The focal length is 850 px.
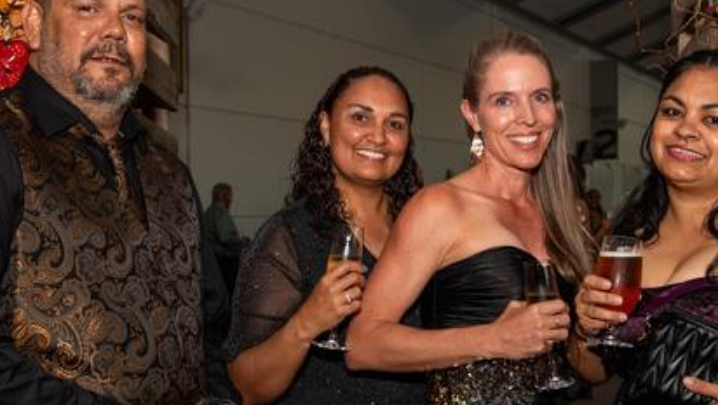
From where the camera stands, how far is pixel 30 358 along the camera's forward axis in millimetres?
1607

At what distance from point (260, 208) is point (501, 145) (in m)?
7.51

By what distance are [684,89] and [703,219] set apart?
34 cm

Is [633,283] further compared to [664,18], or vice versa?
[664,18]

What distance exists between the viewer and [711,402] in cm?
196

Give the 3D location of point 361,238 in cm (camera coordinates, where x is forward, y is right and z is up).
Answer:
(215, 1, -9)

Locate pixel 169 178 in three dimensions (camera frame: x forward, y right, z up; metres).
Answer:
(2.04, -0.44, 0.05)

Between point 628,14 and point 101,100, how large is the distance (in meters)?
15.8

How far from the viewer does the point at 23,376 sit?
1.54 meters

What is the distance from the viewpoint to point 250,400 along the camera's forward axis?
225 cm

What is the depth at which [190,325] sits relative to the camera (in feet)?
6.28

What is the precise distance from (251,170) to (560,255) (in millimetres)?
7431

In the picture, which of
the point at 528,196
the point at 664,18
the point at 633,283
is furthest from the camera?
the point at 664,18

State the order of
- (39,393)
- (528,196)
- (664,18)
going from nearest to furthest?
1. (39,393)
2. (528,196)
3. (664,18)

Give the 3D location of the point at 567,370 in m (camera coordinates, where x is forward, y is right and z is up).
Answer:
(2.22, 0.55, -0.44)

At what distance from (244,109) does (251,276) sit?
23.5ft

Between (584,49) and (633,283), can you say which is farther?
(584,49)

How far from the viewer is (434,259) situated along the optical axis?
6.75 feet

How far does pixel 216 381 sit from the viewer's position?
2.09 metres

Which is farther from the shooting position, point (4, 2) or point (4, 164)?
point (4, 2)

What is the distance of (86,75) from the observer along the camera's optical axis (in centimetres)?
187

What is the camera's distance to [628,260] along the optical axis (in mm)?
1921

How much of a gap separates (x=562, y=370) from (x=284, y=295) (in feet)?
2.45
